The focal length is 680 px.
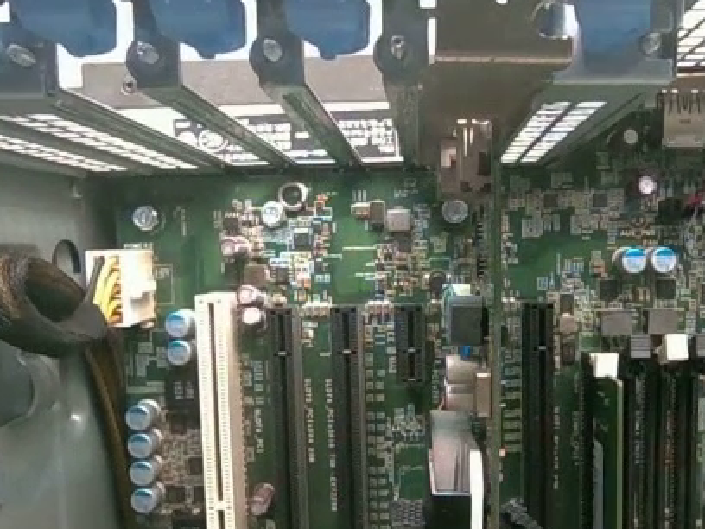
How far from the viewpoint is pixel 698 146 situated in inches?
7.70

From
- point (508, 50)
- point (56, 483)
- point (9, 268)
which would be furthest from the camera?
point (56, 483)

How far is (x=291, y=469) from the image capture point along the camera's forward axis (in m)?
0.224

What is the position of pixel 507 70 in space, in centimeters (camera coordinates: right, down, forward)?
(2.5, -3.1, 10.8)

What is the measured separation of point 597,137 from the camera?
8.32 inches

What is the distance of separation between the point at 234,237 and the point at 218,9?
0.420 feet

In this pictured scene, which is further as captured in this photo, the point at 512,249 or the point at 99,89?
the point at 512,249

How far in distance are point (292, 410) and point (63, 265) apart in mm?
83

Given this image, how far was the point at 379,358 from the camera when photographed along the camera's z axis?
22.3 cm

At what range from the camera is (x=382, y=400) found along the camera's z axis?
223 millimetres

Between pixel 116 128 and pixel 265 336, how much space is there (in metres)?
0.091

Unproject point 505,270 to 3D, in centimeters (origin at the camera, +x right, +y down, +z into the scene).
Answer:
(5.0, 0.2, 21.8)

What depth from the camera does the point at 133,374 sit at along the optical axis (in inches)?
9.08

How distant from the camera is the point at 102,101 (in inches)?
5.14

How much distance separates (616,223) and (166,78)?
151mm

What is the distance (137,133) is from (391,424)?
0.119 m

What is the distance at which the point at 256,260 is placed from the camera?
22.7cm

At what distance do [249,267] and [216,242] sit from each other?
13 mm

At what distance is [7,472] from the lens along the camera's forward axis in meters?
0.183

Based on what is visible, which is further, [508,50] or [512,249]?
[512,249]

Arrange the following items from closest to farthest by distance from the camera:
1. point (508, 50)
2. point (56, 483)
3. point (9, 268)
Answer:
1. point (508, 50)
2. point (9, 268)
3. point (56, 483)

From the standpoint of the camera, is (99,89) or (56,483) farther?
(56,483)

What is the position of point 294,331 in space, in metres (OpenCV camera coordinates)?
(-0.018, 0.022, 0.223)
